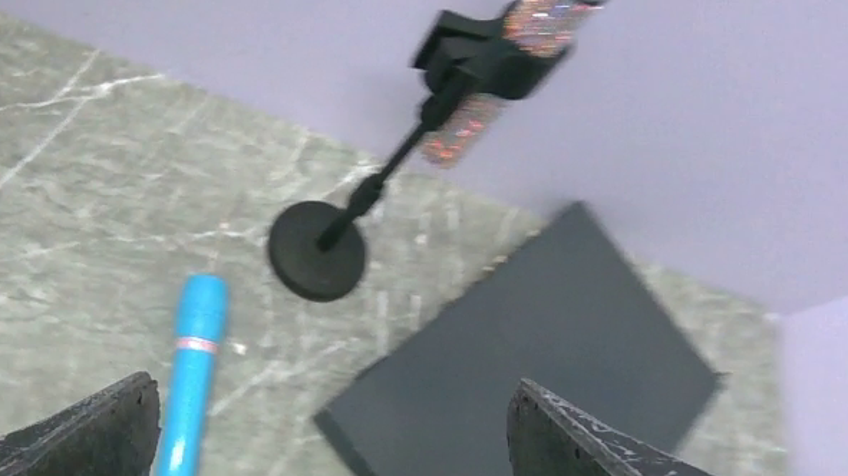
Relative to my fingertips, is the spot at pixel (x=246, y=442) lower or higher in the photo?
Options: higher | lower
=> lower
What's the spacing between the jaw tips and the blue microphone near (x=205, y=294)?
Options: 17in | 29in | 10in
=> 17in
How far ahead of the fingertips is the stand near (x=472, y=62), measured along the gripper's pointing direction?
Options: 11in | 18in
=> 11in
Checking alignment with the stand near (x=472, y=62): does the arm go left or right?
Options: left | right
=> right
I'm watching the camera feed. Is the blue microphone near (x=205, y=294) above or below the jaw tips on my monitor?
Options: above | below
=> above
